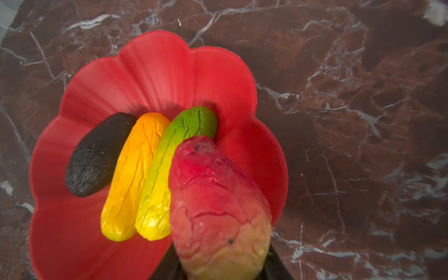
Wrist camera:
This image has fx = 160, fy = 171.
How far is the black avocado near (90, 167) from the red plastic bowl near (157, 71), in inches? 4.5
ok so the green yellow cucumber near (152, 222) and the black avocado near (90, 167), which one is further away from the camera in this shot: black avocado
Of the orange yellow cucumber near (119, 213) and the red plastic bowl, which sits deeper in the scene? red plastic bowl
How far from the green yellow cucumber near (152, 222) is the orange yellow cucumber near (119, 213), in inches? 1.6
